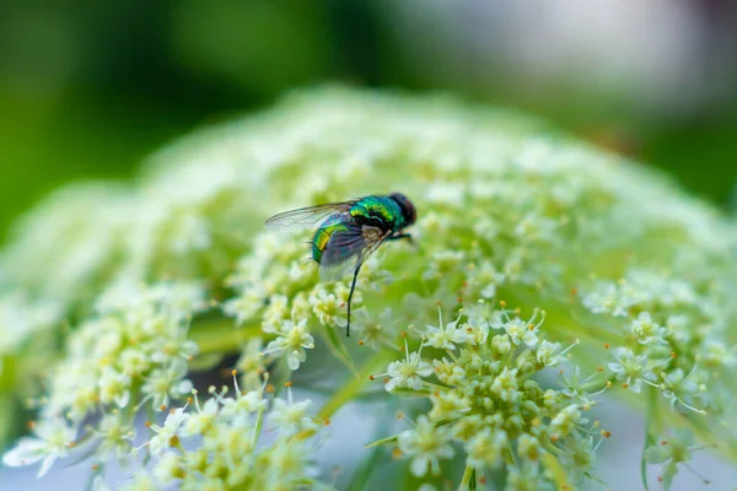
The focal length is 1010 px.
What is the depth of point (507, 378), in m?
0.065
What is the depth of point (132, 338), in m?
0.074
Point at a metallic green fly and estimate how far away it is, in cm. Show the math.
Pixel: (350, 232)
Endpoints: (267, 226), (415, 214)
Size in pixels = sqrt((415 - 267)**2 + (226 - 214)**2) = 148 px
Physical size ~ 1.1 cm
Depth = focal length * physical size / size in pixels = 1010 * 1.1 / 148 = 7.5 cm
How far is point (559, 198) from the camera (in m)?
0.081
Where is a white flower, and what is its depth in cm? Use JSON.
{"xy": [425, 446], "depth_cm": 6.3}
